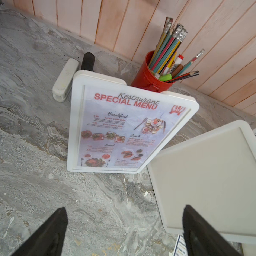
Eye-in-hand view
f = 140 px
Looking at the image, how far left or right of the fingertips is the SPECIAL MENU sheet seen at [122, 132]? Give it in centimeters. Answer in JSON. Count right as positive.
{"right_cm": -0.3}
Advance the TCP 7 cm along its approach direction: would it remain short of the SPECIAL MENU sheet seen at [122, 132]? Answer in JSON.
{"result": true}
